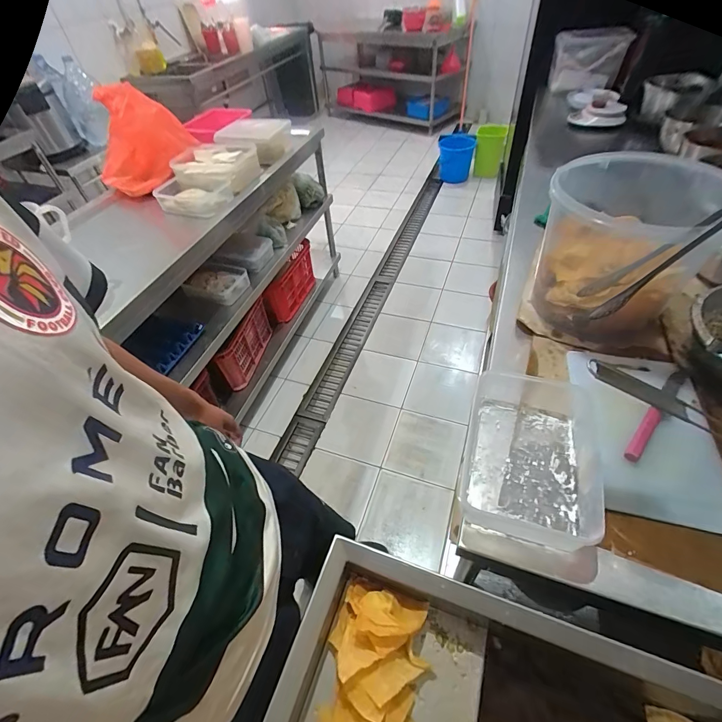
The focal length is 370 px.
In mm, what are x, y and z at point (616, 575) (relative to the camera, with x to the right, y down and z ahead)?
(319, 269, 463)

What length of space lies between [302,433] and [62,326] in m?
1.533

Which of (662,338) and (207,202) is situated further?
(207,202)

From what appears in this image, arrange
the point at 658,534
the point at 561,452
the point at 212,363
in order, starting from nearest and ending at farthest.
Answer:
1. the point at 658,534
2. the point at 561,452
3. the point at 212,363

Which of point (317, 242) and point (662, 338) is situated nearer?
point (662, 338)

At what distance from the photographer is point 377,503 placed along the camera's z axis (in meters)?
1.477

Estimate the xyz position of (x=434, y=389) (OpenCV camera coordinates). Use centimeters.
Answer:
(36.5, 14.3, 184.3)

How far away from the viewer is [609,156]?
74.1 centimetres

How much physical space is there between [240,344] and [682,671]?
1545mm

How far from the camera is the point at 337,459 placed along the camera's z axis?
1.598 metres

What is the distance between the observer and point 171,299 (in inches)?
60.75

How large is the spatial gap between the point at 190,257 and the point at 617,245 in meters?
1.794

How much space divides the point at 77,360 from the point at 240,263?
4.892 ft

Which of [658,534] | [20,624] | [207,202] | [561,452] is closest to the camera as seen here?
[20,624]

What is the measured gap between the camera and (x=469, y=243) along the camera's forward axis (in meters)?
2.736

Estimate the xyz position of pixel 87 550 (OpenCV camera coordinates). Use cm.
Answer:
(-15.8, 10.9, 21.3)

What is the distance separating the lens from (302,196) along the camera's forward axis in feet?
6.764

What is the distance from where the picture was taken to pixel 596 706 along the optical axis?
1.510ft

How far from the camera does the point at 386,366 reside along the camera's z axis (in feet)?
6.474

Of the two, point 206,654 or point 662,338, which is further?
point 662,338

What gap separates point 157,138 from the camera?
1501mm

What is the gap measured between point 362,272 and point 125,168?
5.029 ft

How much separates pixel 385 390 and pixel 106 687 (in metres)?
1.647
